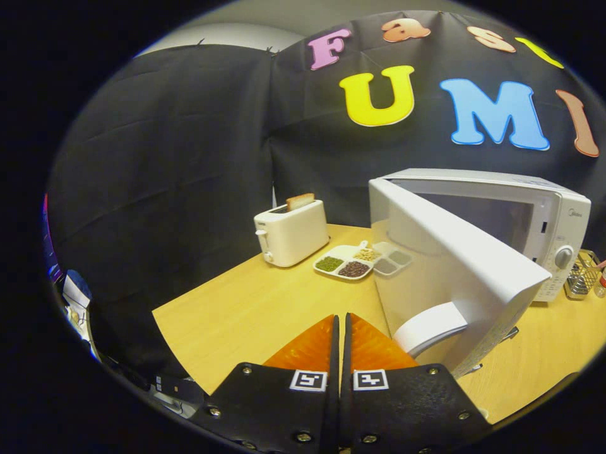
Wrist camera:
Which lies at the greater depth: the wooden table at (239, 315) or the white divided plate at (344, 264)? white divided plate
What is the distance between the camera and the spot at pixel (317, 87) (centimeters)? 72.1
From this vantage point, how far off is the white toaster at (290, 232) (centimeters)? 55.5
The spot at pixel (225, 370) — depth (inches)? 9.8
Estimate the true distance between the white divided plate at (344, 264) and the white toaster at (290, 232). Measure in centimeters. 17.4
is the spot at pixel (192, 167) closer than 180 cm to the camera Yep
